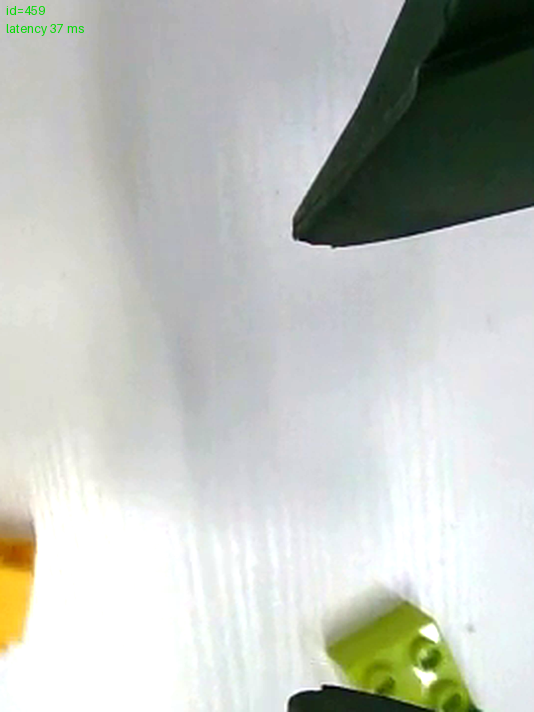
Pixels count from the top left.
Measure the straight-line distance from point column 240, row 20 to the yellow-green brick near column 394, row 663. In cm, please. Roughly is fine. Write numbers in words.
Nineteen centimetres.

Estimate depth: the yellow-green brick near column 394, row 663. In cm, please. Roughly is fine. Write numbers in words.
Twenty-two centimetres.

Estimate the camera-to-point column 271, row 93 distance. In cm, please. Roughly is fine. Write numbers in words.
Twenty-three centimetres.

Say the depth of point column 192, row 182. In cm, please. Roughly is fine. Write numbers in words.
Twenty-three centimetres.

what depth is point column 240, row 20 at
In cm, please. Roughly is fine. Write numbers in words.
Twenty-three centimetres.

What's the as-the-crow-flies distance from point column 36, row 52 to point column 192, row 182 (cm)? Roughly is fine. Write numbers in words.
Five centimetres.

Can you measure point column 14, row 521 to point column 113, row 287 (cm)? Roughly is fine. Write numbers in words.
Seven centimetres.

